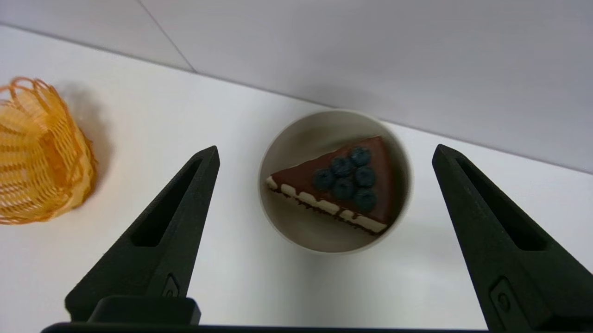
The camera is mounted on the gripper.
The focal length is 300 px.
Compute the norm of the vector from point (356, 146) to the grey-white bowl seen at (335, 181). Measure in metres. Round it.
They're about 0.04 meters apart.
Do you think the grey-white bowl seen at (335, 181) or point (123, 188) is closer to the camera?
I'd say the grey-white bowl seen at (335, 181).
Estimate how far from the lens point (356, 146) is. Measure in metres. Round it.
I'd say 0.27 meters.
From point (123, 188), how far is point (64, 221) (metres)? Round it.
The distance is about 0.07 meters.
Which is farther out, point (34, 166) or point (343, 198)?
Point (34, 166) lies farther out.
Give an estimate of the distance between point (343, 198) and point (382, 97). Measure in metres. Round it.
approx 0.11 meters
